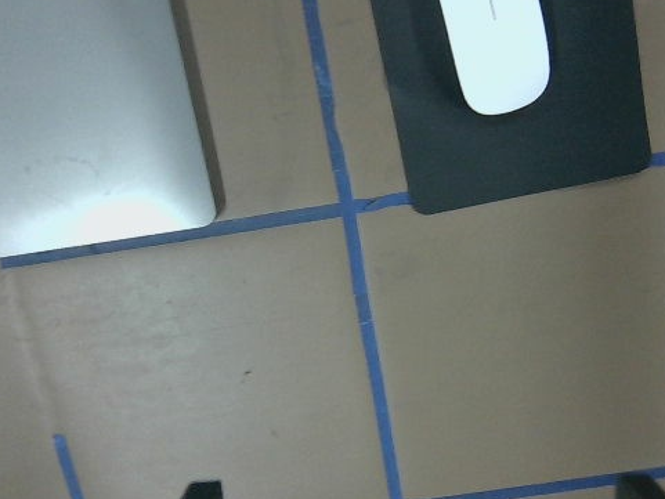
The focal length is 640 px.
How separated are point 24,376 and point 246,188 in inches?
8.75

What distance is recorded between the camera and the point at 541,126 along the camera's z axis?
1.391ft

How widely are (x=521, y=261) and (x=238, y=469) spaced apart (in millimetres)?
265

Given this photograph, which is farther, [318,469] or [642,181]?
[318,469]

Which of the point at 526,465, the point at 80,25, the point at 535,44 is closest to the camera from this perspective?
the point at 535,44

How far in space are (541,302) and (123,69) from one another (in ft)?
1.065

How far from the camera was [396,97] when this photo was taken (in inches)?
16.77

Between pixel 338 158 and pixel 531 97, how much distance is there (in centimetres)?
13.2

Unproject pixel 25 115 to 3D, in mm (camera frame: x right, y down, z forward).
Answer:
(-203, -89, 439)

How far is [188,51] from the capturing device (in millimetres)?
428

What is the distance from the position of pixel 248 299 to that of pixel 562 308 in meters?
0.225

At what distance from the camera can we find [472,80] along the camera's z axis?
398mm

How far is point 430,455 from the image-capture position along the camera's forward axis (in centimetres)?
48.4

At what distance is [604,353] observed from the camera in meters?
0.458

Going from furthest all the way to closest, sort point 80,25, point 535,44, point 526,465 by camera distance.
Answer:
point 526,465 > point 80,25 > point 535,44

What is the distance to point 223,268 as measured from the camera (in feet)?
1.511

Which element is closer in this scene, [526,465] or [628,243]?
[628,243]

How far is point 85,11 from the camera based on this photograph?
0.422 meters

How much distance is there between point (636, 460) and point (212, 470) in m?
0.325

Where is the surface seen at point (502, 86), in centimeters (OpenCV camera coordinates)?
(10.6, -10.2, 39.9)

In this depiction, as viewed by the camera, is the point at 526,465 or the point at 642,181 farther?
the point at 526,465

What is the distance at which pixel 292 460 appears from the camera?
19.37 inches

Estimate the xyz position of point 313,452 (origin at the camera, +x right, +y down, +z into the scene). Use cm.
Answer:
(-1.5, 15.5, 48.9)
